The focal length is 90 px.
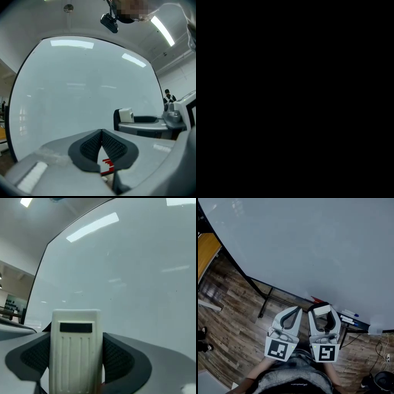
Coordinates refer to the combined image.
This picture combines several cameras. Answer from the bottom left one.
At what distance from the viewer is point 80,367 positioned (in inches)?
2.64

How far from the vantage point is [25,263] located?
1.811 m

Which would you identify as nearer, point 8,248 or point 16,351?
point 16,351

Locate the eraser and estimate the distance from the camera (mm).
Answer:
(75, 366), 67 mm

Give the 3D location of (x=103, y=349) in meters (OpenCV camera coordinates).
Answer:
(0.007, 0.055, 0.082)

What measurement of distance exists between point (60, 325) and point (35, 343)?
2.8 cm

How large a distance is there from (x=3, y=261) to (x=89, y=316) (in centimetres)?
278.5

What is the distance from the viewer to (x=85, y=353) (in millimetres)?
72

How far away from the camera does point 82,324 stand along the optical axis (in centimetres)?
7.9

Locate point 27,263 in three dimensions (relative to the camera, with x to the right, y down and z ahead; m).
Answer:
(-2.014, -0.960, 1.870)

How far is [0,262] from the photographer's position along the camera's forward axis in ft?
4.060

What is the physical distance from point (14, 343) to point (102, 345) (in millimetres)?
79

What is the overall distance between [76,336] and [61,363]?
3.0 cm

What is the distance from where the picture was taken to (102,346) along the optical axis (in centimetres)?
8.2

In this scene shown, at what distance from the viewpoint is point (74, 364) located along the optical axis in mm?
67

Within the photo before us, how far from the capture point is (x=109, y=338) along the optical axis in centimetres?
7.9

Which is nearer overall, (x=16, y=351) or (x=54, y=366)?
(x=16, y=351)

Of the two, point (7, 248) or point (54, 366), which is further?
point (7, 248)
